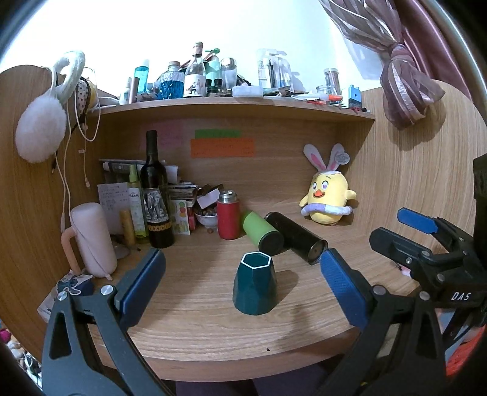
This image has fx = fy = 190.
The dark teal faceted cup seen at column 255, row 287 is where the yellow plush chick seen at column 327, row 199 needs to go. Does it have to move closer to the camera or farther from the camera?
closer

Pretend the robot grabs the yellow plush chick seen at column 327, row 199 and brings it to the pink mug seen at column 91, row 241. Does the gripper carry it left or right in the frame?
left

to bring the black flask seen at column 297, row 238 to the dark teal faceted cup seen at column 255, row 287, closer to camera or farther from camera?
closer

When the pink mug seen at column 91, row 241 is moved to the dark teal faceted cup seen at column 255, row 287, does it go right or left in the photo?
right

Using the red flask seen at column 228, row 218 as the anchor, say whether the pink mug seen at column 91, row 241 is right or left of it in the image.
left

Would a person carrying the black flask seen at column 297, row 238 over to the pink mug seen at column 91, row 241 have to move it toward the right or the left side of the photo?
left

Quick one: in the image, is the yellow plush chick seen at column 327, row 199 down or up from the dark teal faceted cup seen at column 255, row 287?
up

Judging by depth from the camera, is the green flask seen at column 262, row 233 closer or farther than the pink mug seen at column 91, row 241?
farther

